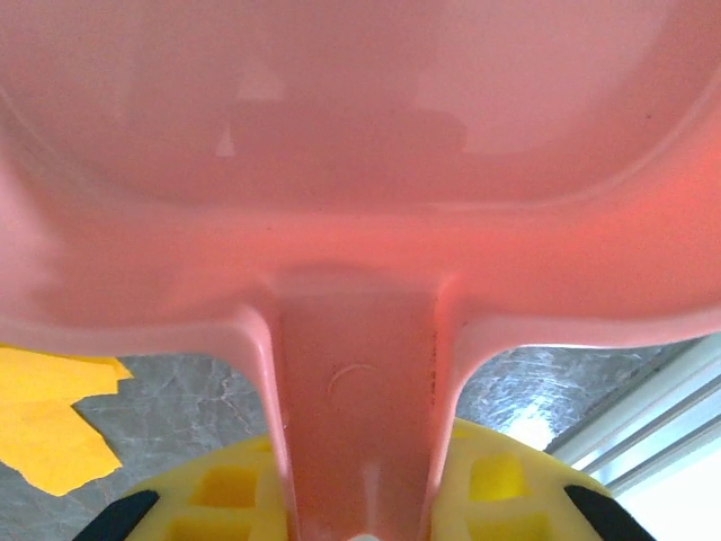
Out of the spot at pixel column 633, row 281 and the spot at pixel column 71, row 424, which one is the farther away? Reply in plain English. Answer: The spot at pixel column 71, row 424, it's more distant.
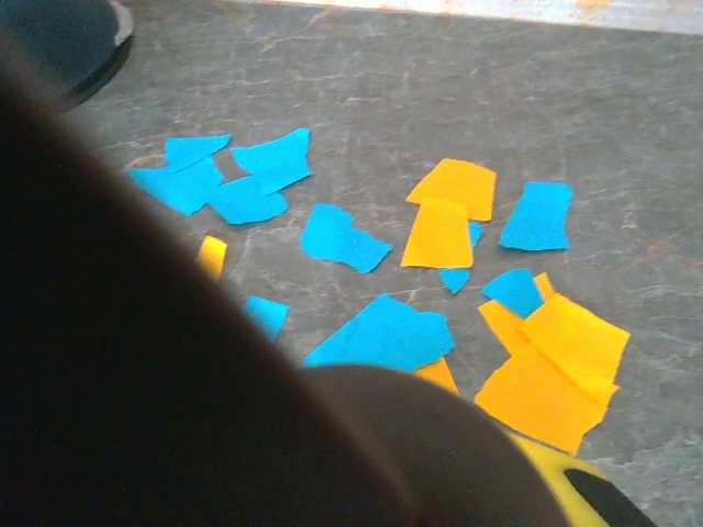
Out of the spot at pixel column 348, row 19 and the spot at pixel column 514, row 143, which one is the farther away? Reply in plain English. Answer: The spot at pixel column 348, row 19, it's more distant.
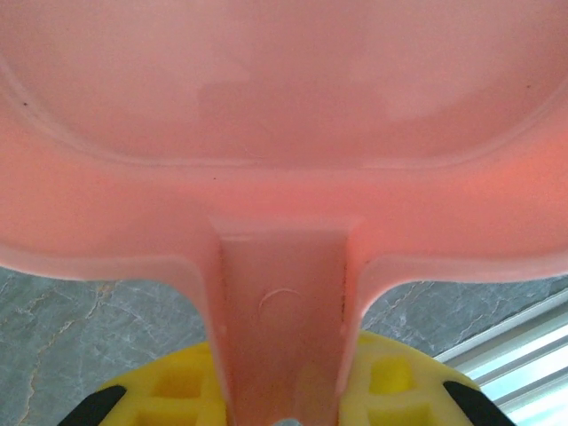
Out of the spot at pixel column 307, row 87 and the spot at pixel column 103, row 358, which one is the farther away? Reply in plain English. Answer: The spot at pixel column 103, row 358, it's more distant.
